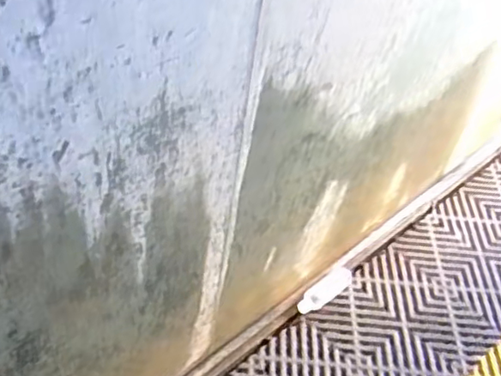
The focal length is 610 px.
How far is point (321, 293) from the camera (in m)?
1.58
